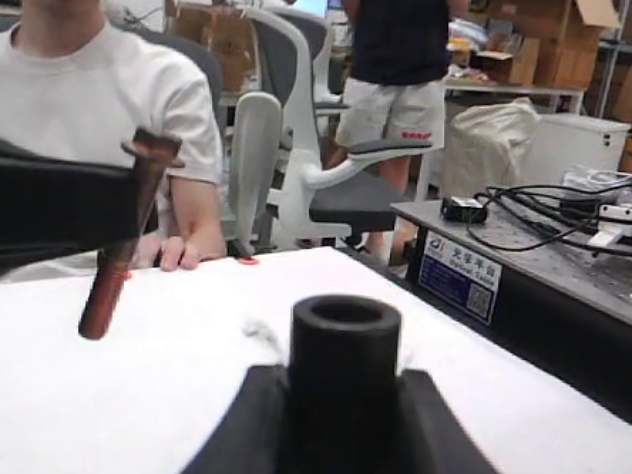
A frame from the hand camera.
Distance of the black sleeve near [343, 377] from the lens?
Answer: 0.10 m
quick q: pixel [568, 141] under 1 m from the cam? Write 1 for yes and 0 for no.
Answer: 0
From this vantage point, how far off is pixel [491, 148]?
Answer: 3.15 m
